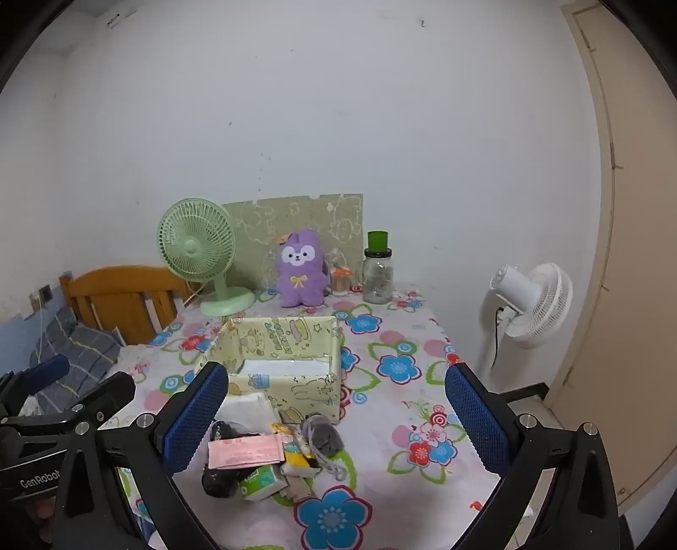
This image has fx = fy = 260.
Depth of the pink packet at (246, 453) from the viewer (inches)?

9.6in

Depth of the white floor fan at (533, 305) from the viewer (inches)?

24.6in

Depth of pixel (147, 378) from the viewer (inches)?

16.3in

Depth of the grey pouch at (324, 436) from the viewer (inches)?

11.2in

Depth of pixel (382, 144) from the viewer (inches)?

26.3in

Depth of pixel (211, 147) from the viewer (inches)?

25.9in

